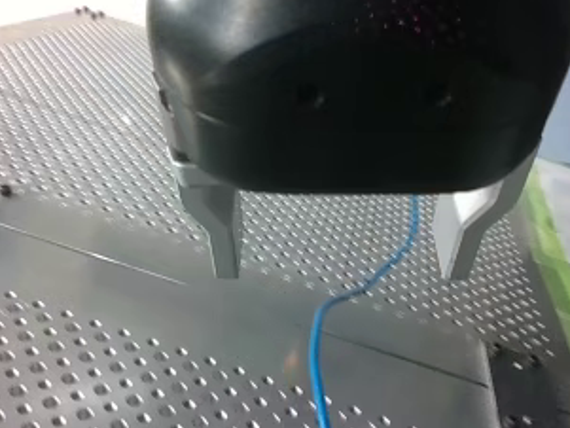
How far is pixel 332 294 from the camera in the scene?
1.581 ft

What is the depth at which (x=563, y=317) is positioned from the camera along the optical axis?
542mm

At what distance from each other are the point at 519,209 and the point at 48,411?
645 mm

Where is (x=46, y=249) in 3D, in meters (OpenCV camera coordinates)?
(-0.180, 0.027, 0.440)

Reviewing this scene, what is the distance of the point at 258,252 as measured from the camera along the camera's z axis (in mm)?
510

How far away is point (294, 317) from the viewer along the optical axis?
0.44 metres

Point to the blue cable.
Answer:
(317, 326)

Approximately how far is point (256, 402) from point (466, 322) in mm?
222

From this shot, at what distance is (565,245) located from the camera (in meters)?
0.70

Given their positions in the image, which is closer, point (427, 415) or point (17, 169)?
point (427, 415)

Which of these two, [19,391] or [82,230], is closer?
[19,391]

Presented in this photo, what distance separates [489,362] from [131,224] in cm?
31.5

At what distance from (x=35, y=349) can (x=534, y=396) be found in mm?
349

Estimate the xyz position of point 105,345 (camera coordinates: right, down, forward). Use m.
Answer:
(-0.115, 0.084, 0.367)

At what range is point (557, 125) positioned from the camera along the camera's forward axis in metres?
1.16

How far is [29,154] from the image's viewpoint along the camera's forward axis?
0.56 metres

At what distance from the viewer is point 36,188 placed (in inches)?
20.17

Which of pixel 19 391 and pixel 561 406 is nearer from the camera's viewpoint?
pixel 19 391
